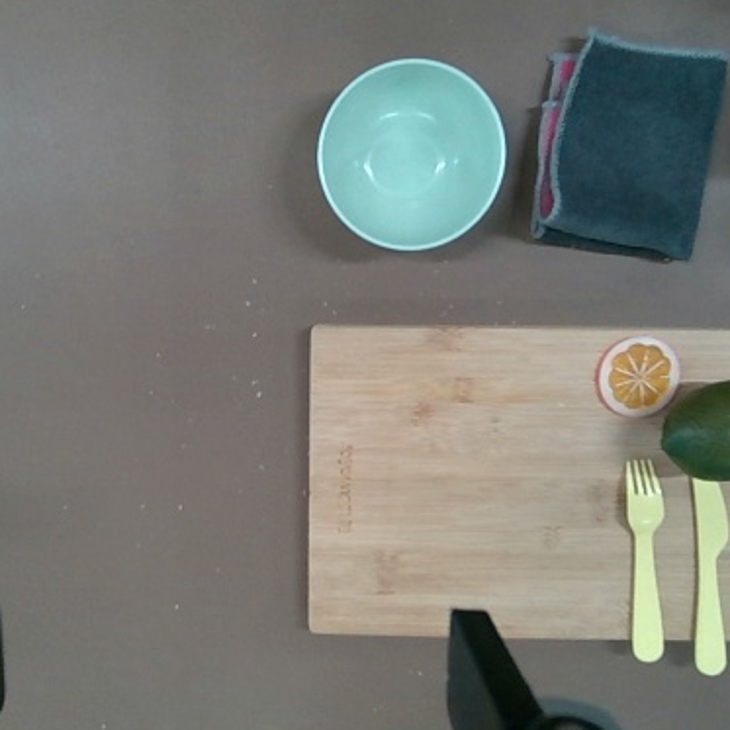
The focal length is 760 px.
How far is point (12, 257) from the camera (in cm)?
56.3
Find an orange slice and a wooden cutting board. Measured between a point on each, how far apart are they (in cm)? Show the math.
Orange slice: pixel (637, 378), depth ≈ 53.6 cm
Wooden cutting board: pixel (466, 447), depth ≈ 55.4 cm
Offset across the image ≈ 12.8 cm
Depth offset = 55.4 − 53.6 = 1.8 cm
Distance = √(offset across the image² + depth offset²) = √(12.8² + 1.8²) = 12.9 cm
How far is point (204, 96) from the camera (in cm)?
53.9
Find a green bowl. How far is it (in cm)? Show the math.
Position in the image: (410, 147)
Opposite edges: (411, 59), (411, 249)
Apparent size = 249 − 59 = 190 px
Physical size ≈ 12.1 cm
Distance = focal length × physical size / apparent size = 760 × 12.1 / 190 = 48.4 cm
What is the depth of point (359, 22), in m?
0.53
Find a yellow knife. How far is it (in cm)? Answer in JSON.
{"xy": [711, 505], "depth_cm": 55.0}
